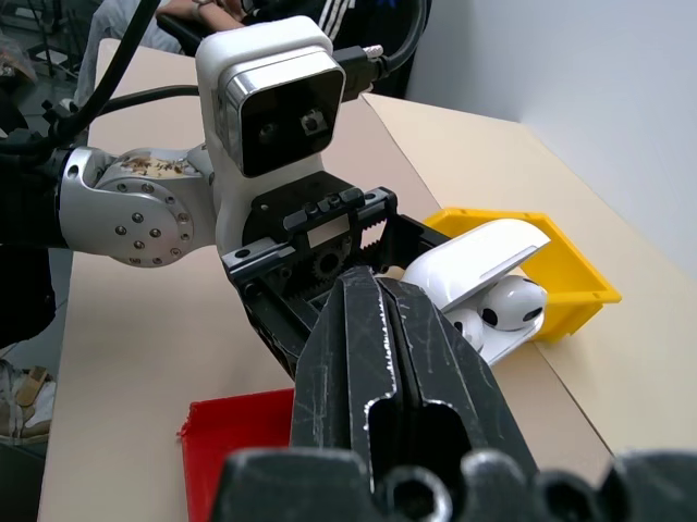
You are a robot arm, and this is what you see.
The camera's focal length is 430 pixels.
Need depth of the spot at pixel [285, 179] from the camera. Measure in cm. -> 18.5
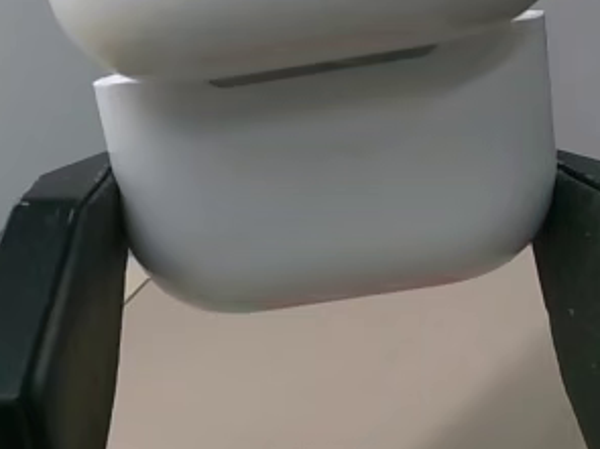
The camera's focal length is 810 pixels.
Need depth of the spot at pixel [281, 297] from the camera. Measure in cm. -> 9.0
